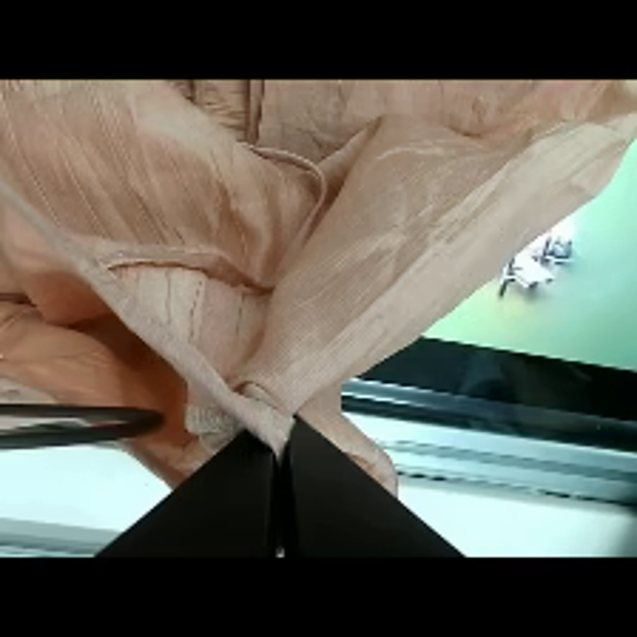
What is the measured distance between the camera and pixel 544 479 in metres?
0.44

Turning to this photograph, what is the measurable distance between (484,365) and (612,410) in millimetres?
92

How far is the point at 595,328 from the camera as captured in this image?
1.373 feet

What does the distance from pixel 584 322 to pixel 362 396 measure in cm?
14.9

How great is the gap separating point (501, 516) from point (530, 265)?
0.17 m

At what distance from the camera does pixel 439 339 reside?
41.6 centimetres

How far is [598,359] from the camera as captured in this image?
0.42 m

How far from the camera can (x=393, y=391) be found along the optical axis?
0.42m

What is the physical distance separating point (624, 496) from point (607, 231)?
0.592 ft

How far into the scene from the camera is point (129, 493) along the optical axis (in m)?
0.43

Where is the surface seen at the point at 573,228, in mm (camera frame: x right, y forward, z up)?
(183, 402, 77)

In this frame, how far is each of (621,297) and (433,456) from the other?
156 millimetres

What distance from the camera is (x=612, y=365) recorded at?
1.392 feet

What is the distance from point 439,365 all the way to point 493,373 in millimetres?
36

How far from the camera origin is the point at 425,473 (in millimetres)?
434

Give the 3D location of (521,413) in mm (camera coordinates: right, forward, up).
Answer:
(162, 430, -40)

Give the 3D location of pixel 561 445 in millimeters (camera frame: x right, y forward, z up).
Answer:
(189, 434, -61)

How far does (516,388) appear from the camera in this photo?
42.6cm
